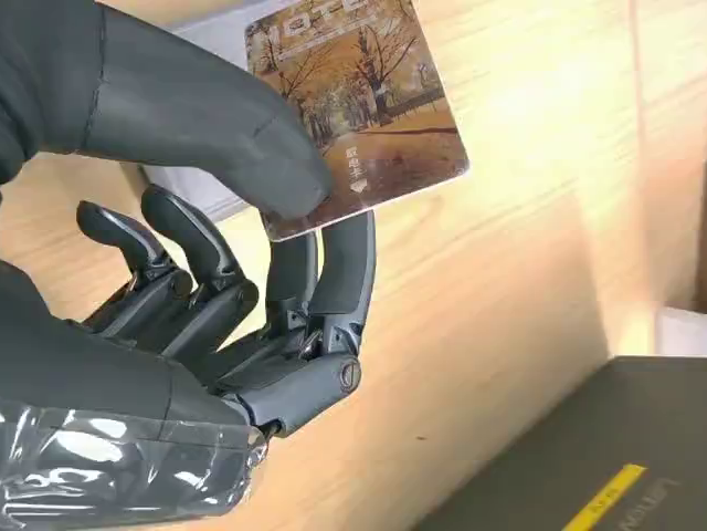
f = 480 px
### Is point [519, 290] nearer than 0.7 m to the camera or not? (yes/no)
yes

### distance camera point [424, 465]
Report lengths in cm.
37.1 cm

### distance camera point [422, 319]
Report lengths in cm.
34.0 cm

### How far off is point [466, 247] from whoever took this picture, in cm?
35.0 cm

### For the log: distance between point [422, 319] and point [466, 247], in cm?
6.1 cm

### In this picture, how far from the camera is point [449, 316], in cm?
35.5 cm

